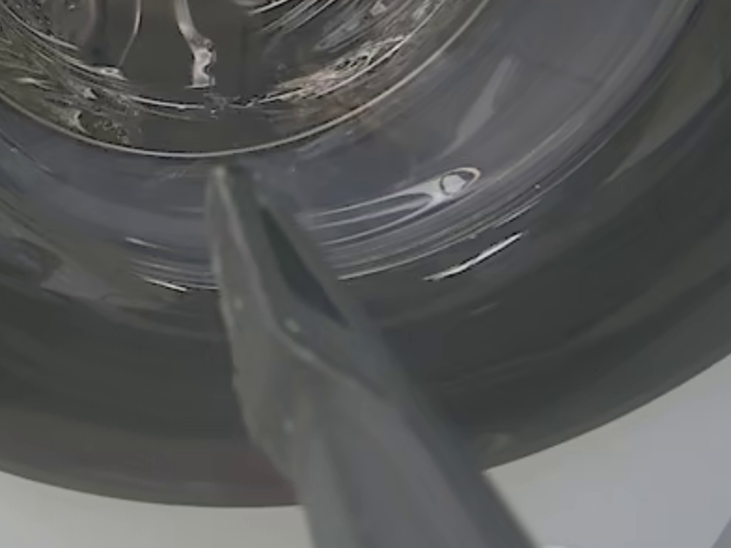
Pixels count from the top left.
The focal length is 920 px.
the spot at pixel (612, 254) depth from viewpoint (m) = 0.403
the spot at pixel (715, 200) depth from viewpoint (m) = 0.397
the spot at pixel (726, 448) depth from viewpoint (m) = 0.568
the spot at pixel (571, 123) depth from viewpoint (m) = 0.405
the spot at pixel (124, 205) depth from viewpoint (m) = 0.398
